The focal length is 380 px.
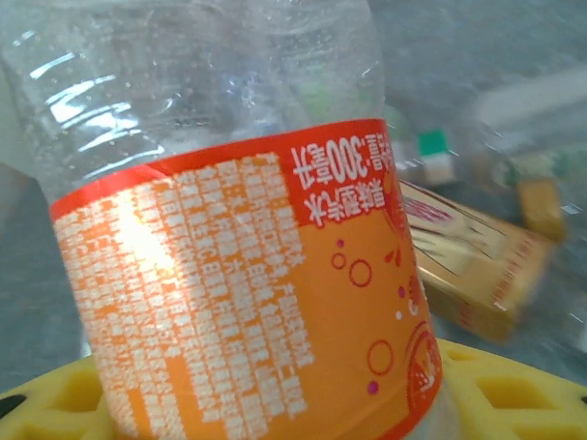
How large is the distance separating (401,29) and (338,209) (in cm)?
41.3

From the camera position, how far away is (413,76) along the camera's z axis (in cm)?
35.7

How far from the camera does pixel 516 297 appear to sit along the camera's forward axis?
0.18 meters

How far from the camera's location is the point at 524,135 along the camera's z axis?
8.87 inches

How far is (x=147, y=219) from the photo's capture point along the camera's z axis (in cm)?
5.0

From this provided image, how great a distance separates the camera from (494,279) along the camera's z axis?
0.598 feet

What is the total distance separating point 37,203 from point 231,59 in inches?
25.84

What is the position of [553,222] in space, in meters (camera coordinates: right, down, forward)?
(0.147, 0.002, 0.209)

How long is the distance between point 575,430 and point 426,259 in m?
0.15

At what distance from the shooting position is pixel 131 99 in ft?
0.19

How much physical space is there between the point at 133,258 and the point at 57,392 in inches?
1.26

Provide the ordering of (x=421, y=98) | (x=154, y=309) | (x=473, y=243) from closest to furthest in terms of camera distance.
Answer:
(x=154, y=309), (x=473, y=243), (x=421, y=98)

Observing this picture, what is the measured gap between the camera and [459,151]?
244mm

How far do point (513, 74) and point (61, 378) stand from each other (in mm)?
361

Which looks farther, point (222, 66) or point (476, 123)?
point (476, 123)

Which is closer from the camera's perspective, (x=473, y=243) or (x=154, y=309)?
(x=154, y=309)

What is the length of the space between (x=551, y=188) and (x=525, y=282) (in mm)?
68

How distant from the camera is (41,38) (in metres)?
0.06

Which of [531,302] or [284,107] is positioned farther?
[531,302]

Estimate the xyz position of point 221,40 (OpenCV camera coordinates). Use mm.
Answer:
(-12, -31, 63)

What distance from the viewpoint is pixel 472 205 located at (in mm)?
272

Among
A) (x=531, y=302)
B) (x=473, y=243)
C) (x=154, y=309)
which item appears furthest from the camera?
(x=531, y=302)

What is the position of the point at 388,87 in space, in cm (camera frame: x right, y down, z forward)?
(9.3, -13.0, 36.5)
